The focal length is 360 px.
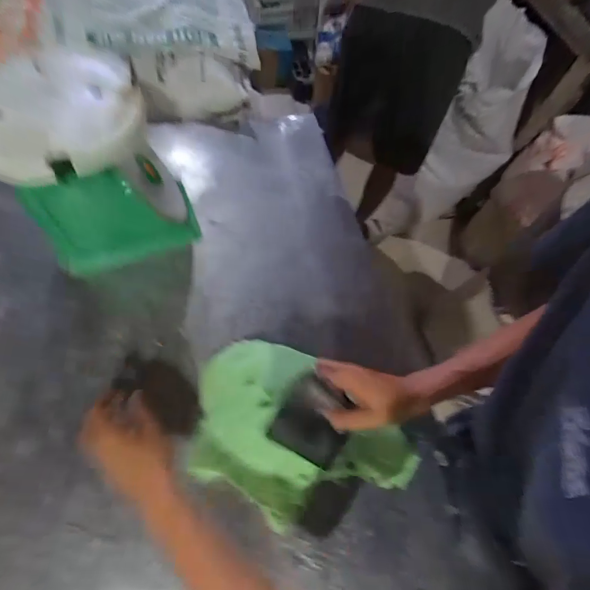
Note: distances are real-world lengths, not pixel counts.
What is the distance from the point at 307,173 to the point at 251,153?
13.8 centimetres

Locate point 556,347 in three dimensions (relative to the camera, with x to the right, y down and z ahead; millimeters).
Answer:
(211, 43, 309)

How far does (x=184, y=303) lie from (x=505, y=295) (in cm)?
106.6

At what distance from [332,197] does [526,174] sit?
0.98 metres

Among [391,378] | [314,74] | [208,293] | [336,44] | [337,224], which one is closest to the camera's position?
[391,378]

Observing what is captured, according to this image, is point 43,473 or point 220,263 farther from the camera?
point 220,263

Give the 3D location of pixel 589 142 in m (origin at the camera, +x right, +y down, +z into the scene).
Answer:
(1.007, -0.524, 1.324)

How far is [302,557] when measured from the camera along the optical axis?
1.633 feet

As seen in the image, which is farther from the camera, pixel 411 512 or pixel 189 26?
pixel 189 26

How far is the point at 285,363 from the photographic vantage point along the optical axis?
0.57 metres

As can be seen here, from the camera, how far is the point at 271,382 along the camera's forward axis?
549 mm

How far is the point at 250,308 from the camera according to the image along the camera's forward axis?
2.214 feet

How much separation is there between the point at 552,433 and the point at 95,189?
0.62m

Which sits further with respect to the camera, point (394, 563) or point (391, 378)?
point (394, 563)

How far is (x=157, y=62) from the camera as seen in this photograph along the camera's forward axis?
775 millimetres

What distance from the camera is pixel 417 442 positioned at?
0.60 meters

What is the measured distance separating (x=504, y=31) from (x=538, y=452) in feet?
5.48

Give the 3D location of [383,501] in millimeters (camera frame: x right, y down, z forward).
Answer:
(129, 308, 548)

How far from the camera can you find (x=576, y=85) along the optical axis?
1.35 metres

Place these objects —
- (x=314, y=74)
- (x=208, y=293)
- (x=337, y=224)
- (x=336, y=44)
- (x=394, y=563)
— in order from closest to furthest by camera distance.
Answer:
(x=394, y=563) < (x=208, y=293) < (x=337, y=224) < (x=336, y=44) < (x=314, y=74)

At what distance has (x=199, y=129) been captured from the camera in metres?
0.83

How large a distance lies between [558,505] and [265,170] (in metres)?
0.74

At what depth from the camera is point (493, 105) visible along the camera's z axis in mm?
1314
